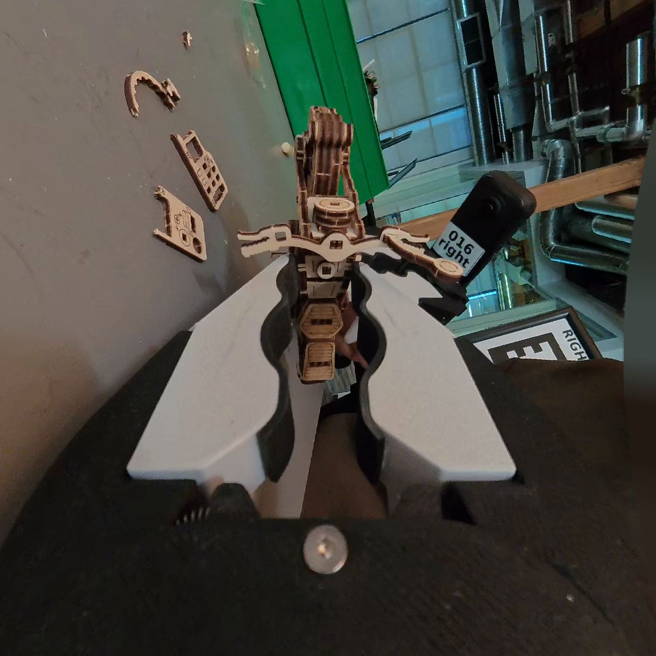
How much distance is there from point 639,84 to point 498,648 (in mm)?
3332

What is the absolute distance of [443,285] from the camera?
10.62 inches

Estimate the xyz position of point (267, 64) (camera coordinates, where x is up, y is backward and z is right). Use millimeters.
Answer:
(304, -397, -68)

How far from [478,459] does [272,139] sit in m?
0.349

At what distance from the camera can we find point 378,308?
0.104 metres

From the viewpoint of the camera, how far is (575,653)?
0.045 metres

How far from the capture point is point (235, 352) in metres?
0.090

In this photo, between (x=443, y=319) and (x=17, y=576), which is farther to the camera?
(x=443, y=319)

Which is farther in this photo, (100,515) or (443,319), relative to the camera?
(443,319)

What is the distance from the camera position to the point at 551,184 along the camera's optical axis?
2591 mm

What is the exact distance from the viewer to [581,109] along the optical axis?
358.8 cm

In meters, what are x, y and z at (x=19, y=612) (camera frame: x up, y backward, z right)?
(-0.036, -0.051, -0.040)

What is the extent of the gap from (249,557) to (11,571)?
0.110 ft

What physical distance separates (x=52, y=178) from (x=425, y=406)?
108 mm

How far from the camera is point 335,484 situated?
26.3 cm

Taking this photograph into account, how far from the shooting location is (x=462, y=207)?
0.285 m

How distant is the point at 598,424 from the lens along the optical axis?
11.53 inches

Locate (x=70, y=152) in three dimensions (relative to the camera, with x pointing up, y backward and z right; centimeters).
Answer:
(5.1, -10.1, -7.3)

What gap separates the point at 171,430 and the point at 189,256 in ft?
0.315

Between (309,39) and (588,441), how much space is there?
485mm
